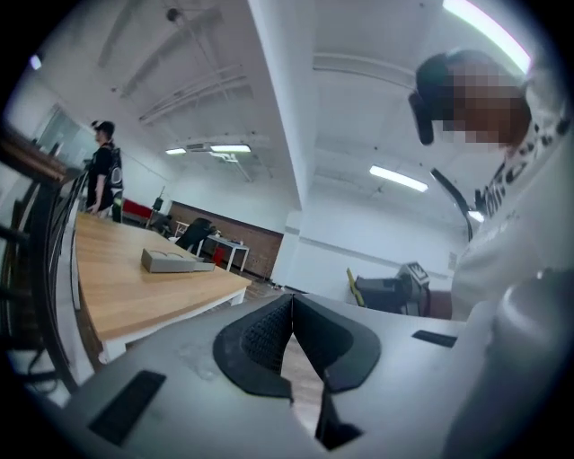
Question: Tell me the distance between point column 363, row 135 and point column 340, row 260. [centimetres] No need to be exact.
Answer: 260 cm

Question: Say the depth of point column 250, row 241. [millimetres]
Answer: 3488 mm

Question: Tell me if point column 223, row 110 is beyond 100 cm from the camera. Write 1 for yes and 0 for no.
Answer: 1

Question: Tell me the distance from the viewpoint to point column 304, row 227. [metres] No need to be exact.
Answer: 3.21 m

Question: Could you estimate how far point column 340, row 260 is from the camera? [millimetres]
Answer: 3010 mm

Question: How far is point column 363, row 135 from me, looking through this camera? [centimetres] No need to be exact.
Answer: 189 cm

